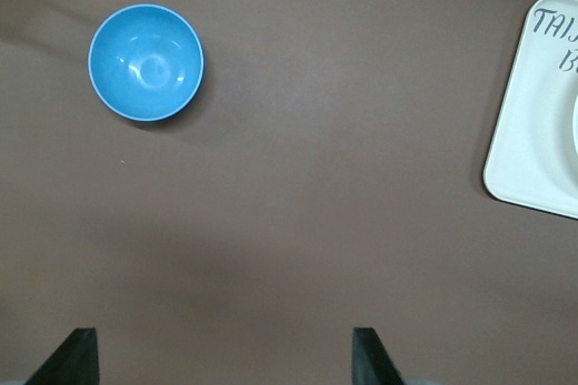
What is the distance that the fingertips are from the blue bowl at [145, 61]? 44.2 centimetres
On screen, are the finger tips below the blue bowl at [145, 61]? yes
